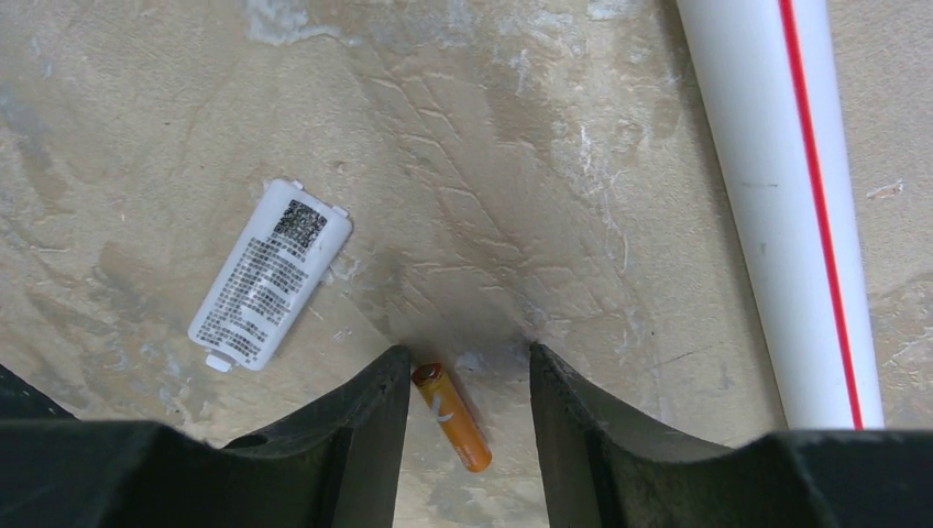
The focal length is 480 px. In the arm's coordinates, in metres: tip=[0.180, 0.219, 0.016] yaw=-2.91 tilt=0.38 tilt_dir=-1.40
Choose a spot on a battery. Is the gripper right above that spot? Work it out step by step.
Battery: at (432, 382)
Going straight down, the gripper lands at: (469, 349)
Error right in the image ≈ -0.011 m
Error up in the image ≈ -0.008 m
Image right, in the arm's axes = (cos(yaw), sin(yaw)) = (cos(-2.91), sin(-2.91)) = (-0.973, -0.230)
Image up, in the arm's axes = (-sin(yaw), cos(yaw)) = (0.230, -0.973)
Move = error right × image right + error up × image up = -0.011 × (-0.973, -0.230) + (-0.008) × (0.230, -0.973) = (0.009, 0.010) m
New position = tip + move = (0.180, 0.219) + (0.009, 0.010) = (0.189, 0.229) m
Length of the move = √(0.009² + 0.010²) = 0.013 m
Lined up (within 0.02 m)? 0.013 < 0.02, so yes
